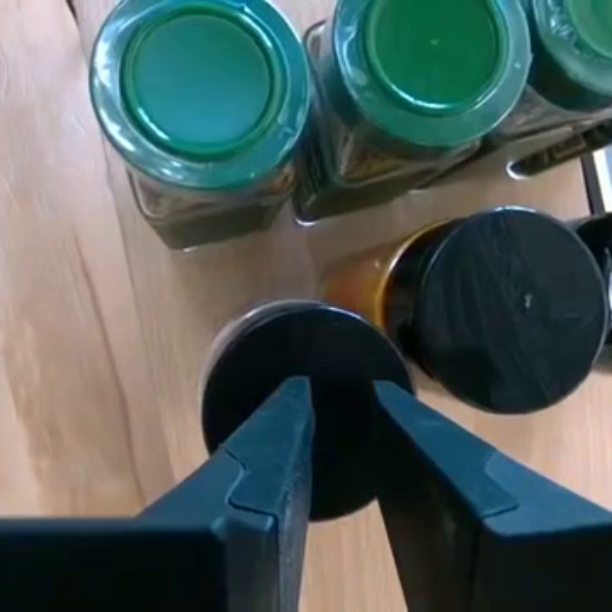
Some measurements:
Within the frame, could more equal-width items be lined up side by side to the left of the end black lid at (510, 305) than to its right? yes
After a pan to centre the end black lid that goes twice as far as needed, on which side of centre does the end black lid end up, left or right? left
